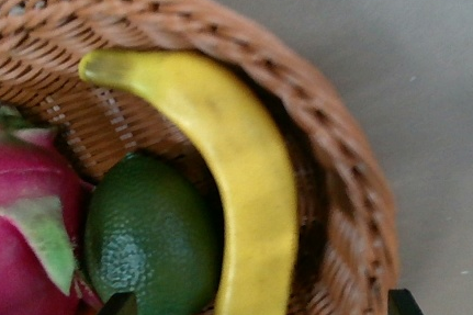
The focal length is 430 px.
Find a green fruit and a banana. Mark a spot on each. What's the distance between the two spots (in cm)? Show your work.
Green fruit: pixel (153, 245), depth ≈ 18.8 cm
Banana: pixel (190, 87), depth ≈ 18.3 cm
Difference across the image ≈ 7.2 cm
Depth difference = 18.8 - 18.3 = 0.5 cm
Distance = sqrt(difference across the image^2 + depth difference^2) = sqrt(7.2^2 + 0.5^2) = 7.2 cm
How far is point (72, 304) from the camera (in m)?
0.204
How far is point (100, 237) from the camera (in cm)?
19.0
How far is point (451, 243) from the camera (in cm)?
24.7
